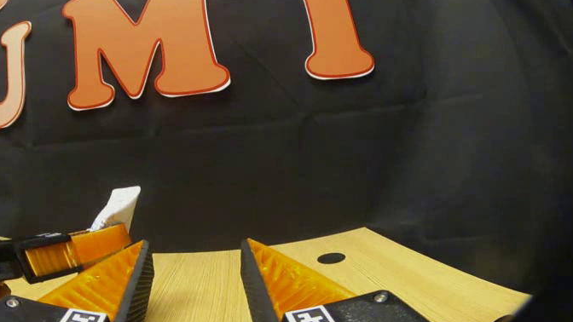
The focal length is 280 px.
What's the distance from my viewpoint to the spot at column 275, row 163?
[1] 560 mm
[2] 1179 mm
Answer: [1] 560 mm
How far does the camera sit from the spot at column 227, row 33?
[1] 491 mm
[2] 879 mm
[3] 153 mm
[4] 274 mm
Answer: [1] 491 mm
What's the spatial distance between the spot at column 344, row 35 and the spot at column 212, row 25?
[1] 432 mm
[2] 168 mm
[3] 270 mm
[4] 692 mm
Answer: [3] 270 mm
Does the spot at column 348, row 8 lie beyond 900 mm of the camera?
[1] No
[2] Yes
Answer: [1] No
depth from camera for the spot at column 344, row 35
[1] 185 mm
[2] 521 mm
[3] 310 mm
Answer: [2] 521 mm
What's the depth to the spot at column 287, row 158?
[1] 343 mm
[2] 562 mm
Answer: [2] 562 mm
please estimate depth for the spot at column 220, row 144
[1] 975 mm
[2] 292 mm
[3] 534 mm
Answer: [3] 534 mm
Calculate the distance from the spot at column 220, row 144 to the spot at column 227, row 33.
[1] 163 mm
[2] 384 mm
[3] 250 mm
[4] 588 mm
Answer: [3] 250 mm
